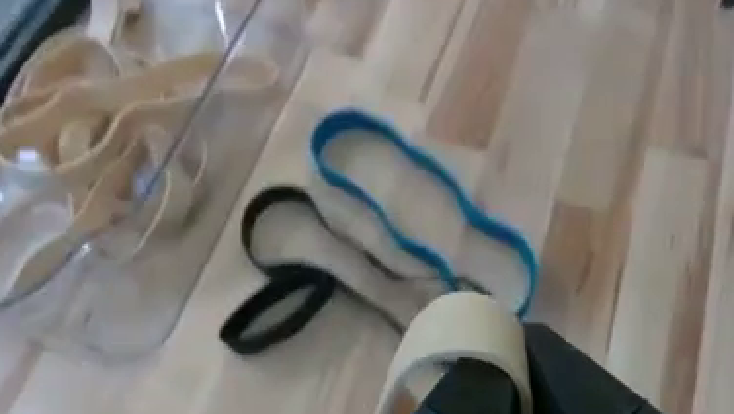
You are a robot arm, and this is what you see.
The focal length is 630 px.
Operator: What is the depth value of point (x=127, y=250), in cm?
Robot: Around 33.6 cm.
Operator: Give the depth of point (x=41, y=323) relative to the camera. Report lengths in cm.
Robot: Roughly 33.4 cm from the viewpoint.
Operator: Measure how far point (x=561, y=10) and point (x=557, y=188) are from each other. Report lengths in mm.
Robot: Roughly 133 mm in a straight line.
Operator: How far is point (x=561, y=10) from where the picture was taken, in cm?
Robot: Estimated at 40.1 cm.
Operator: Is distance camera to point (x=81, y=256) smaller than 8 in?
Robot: No
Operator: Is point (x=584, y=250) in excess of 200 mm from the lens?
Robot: Yes
